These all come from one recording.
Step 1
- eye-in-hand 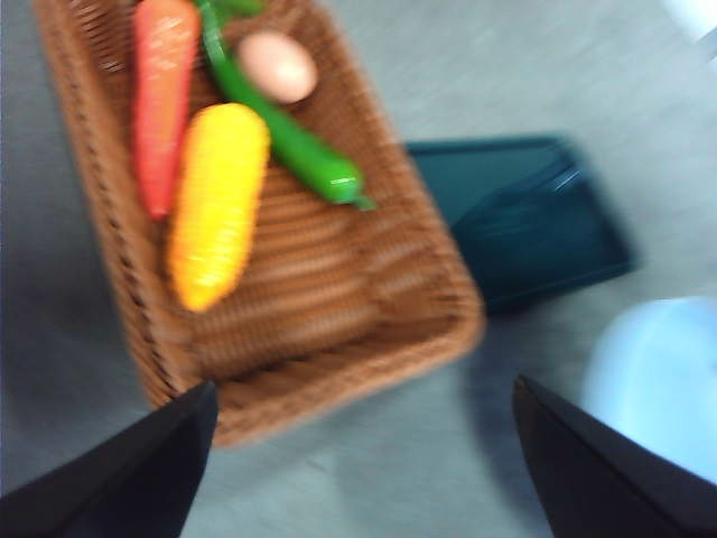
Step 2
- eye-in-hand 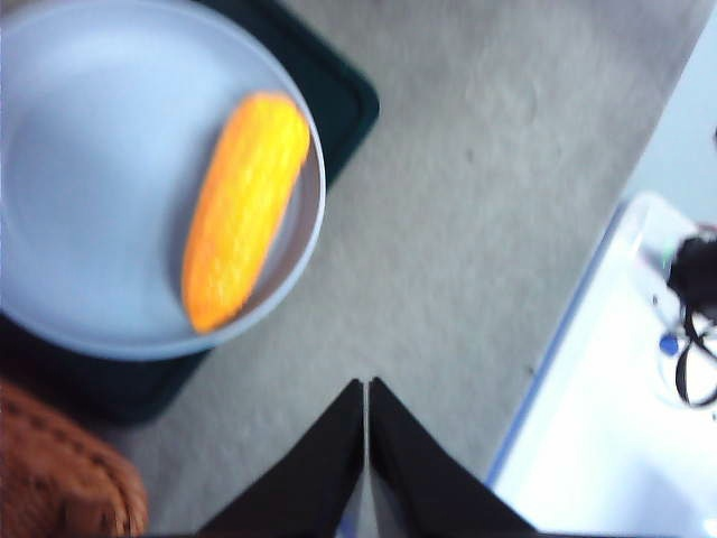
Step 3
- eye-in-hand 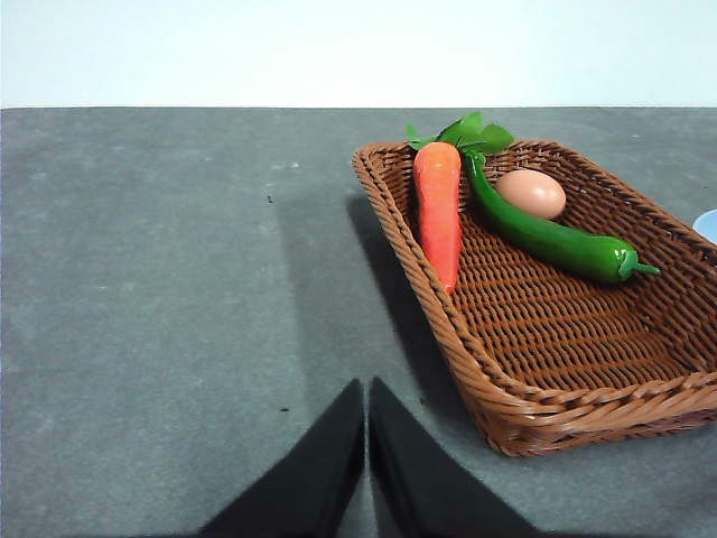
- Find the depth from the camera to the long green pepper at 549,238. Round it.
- 37 cm or so.
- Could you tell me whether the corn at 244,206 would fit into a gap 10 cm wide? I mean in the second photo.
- yes
